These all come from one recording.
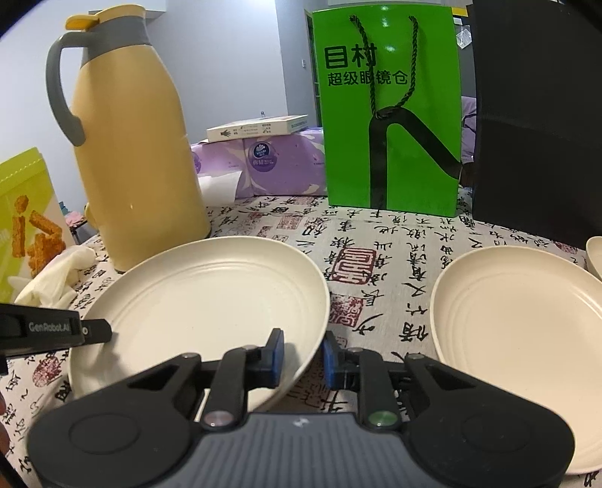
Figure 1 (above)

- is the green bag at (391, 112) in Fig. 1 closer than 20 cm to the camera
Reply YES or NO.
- NO
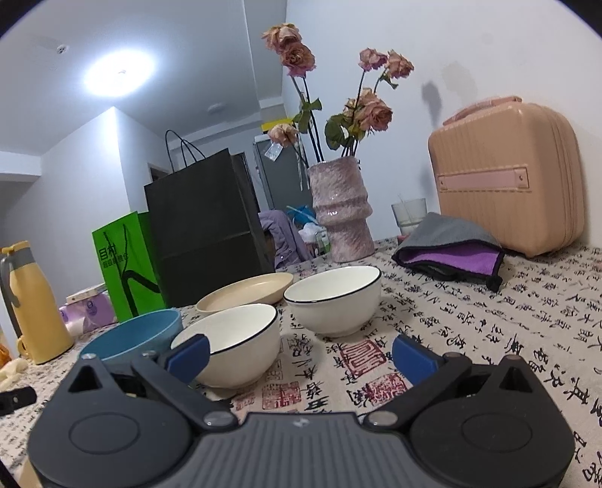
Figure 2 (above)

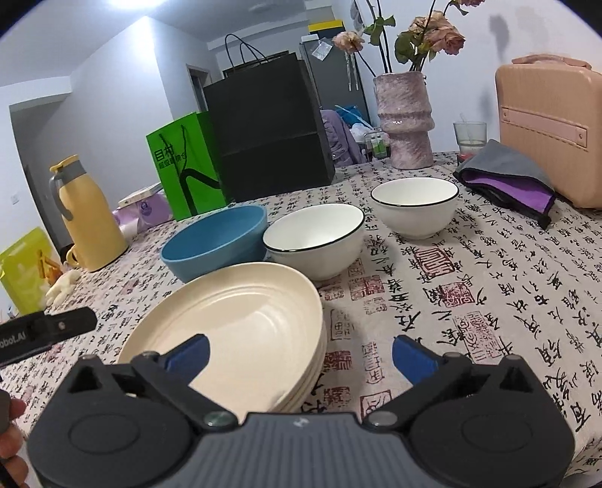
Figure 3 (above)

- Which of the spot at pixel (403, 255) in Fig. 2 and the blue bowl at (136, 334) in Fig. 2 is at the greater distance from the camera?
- The spot at pixel (403, 255) in Fig. 2
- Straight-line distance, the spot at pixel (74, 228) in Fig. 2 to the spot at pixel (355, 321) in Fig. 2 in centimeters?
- 369 cm
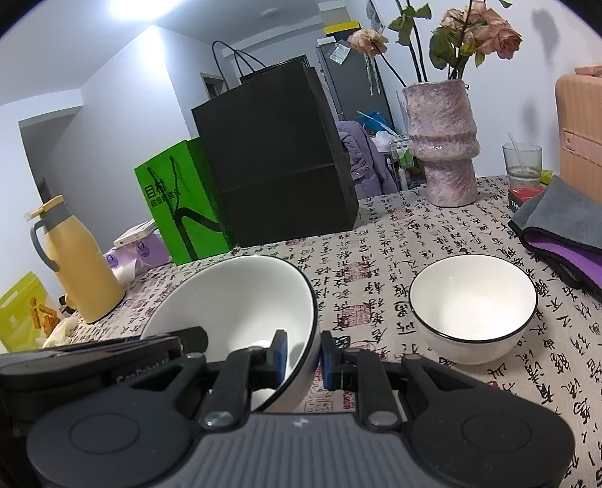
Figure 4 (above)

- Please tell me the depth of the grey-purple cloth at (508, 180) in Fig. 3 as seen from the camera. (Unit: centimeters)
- 34 cm
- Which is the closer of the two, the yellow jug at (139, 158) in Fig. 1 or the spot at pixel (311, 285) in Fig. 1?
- The spot at pixel (311, 285) in Fig. 1
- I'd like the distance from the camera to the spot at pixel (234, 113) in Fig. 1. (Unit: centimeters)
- 247 cm
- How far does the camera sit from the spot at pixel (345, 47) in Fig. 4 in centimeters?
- 226 cm
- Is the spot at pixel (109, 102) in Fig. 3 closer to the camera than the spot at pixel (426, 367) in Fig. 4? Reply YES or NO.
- NO
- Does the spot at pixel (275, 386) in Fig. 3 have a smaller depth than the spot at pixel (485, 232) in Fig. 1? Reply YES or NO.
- YES
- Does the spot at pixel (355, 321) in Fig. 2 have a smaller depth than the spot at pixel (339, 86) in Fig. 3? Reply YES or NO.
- YES
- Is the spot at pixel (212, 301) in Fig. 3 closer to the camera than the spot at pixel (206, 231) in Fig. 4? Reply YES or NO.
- YES
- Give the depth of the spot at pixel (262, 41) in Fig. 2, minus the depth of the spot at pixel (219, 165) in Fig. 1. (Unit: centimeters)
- 167 cm
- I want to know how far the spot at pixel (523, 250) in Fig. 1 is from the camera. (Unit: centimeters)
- 19 cm
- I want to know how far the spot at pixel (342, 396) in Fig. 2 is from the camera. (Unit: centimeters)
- 21 cm
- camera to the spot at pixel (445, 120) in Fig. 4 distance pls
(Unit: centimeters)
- 39 cm
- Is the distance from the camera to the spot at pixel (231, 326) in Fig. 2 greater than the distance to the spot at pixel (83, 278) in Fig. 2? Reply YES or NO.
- NO
